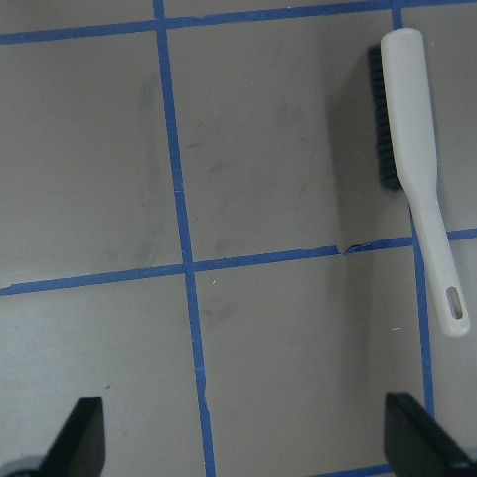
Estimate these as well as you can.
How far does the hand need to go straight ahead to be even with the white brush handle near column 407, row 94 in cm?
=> Approx. 27.6cm.
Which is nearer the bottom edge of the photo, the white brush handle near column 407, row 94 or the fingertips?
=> The fingertips.
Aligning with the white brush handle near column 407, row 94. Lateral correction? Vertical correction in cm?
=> Right: 17.0cm, then up: 16.5cm.
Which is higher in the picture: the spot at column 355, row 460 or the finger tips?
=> The finger tips.
